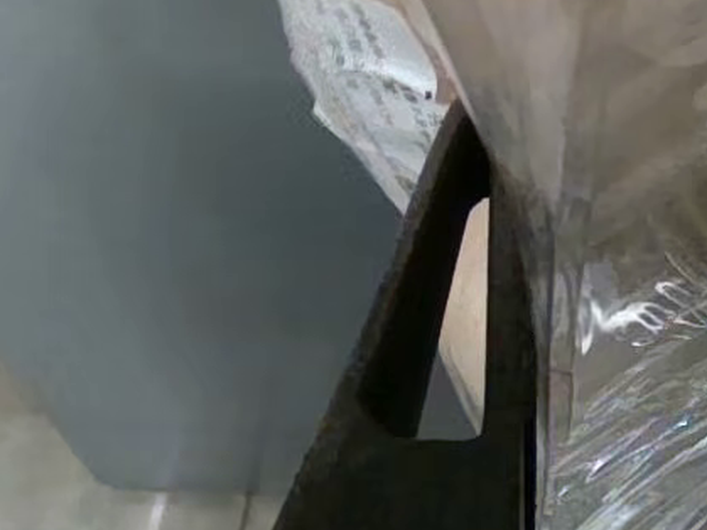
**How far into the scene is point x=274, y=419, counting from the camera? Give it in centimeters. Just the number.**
100.8

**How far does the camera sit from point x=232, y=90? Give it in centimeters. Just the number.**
64.8

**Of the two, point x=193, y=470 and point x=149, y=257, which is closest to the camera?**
point x=149, y=257

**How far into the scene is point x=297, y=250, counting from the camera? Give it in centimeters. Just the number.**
77.7

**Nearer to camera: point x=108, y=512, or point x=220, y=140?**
point x=220, y=140

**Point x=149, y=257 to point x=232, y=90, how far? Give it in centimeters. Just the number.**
20.1

